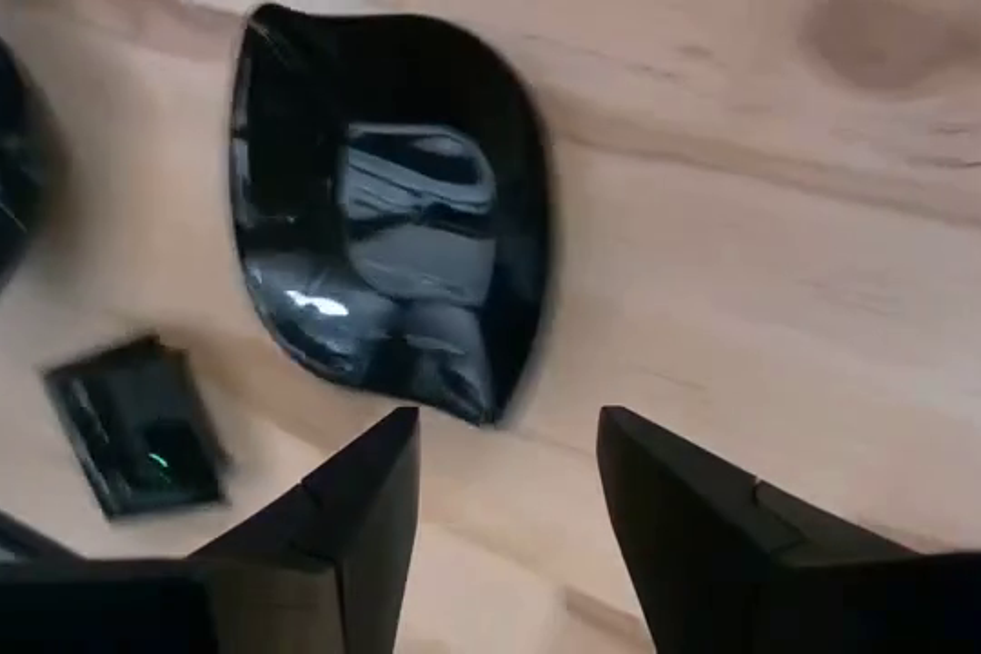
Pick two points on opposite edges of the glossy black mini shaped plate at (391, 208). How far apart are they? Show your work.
True size: about 7.6 cm
Edge pixels: (232, 204), (551, 226)
Size in the image = sqrt((551 - 232)^2 + (226 - 204)^2) = 320 px
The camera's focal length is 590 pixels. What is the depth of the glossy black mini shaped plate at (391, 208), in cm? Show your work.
Distance = focal length * true size / size in the image = 590 * 7.6 / 320 = 14.0 cm
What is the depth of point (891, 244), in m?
0.123
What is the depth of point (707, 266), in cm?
13.6
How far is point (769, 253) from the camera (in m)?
0.131
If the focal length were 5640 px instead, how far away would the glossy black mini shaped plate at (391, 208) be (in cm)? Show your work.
Distance = focal length * true size / size in the image = 5640 * 7.6 / 320 = 133.9 cm
